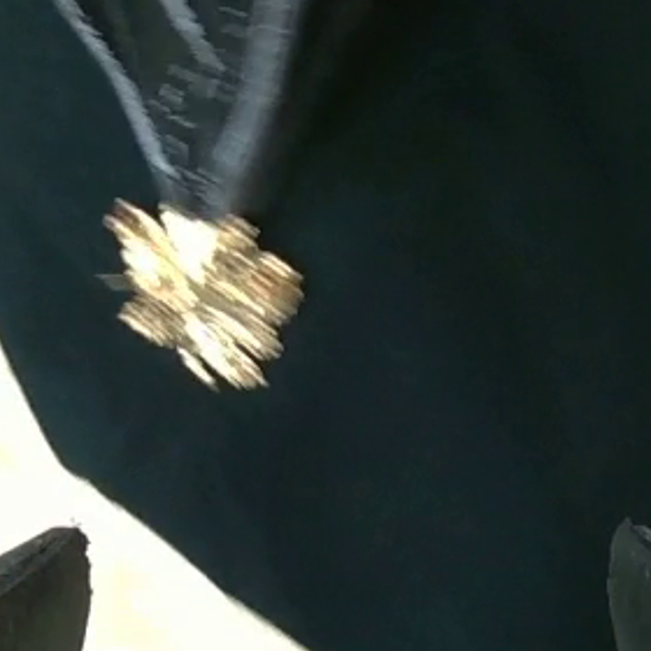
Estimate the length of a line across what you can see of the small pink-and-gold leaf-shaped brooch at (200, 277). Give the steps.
Actual size: about 2.9 cm
Opposite edges: (188, 367), (209, 222)
Size in the image = sqrt((209 - 188)^2 + (367 - 222)^2) = 147 px
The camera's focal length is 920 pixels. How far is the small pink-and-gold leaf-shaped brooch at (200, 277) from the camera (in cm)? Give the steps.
Depth = focal length * actual size / size in the image = 920 * 2.9 / 147 = 18.1 cm
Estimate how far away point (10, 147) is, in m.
0.194
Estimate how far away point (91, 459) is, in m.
0.200
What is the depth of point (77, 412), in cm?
19.8
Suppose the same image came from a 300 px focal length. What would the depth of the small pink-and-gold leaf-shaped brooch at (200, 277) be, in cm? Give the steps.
Depth = focal length * actual size / size in the image = 300 * 2.9 / 147 = 5.9 cm
